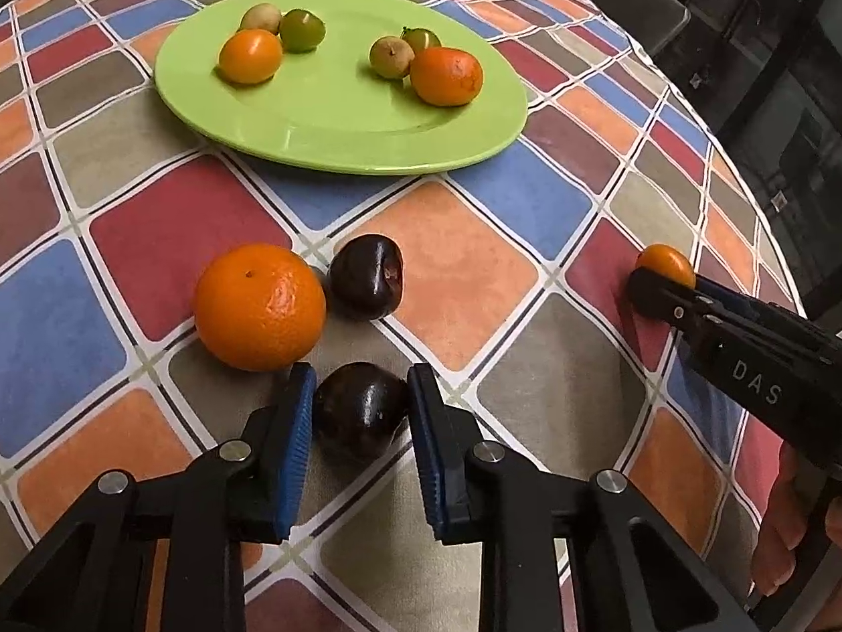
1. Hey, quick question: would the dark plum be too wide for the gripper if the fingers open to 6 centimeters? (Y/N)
N.
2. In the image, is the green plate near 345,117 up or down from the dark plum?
Up.
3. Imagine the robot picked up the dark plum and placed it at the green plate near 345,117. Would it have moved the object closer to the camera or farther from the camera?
Farther.
